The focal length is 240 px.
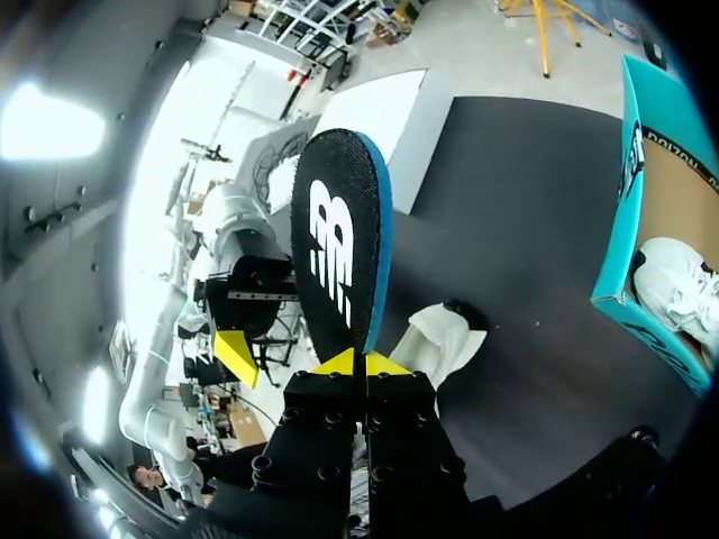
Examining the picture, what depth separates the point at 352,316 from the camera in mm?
122

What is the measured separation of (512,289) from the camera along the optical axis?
0.934 feet

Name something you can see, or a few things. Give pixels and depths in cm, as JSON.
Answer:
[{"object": "insole", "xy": [338, 248], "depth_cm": 12.8}]

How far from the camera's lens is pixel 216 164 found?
11.235 ft

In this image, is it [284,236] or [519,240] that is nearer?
[519,240]

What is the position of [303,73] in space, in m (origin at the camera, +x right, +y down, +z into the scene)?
(-1.191, -3.971, 3.650)

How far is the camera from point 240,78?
253.4 centimetres

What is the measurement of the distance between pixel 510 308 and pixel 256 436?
3857mm

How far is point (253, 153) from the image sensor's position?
1852 mm

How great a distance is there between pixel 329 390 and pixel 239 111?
409.7 cm

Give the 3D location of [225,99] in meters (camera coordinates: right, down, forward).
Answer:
(-2.495, -3.038, 3.039)

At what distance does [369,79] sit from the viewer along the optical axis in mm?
2142

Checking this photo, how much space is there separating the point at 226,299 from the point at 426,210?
359mm

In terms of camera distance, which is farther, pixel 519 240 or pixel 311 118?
pixel 311 118

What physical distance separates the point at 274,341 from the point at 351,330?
2217mm

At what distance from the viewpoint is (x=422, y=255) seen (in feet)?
1.35

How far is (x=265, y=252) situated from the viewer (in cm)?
22.9

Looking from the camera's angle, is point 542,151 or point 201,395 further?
point 201,395
